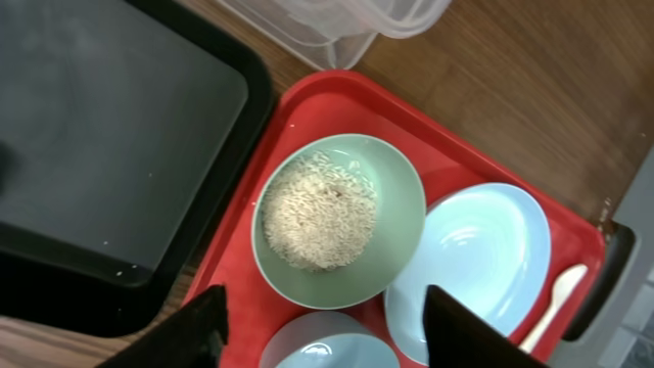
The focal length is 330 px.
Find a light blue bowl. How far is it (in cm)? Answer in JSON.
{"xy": [482, 254], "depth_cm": 31.8}
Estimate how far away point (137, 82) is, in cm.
19.7
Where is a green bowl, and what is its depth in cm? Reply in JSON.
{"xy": [334, 289], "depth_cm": 24.3}
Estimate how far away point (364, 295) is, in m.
0.239
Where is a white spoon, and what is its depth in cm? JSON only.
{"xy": [568, 279], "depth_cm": 36.5}
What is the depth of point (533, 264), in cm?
34.1
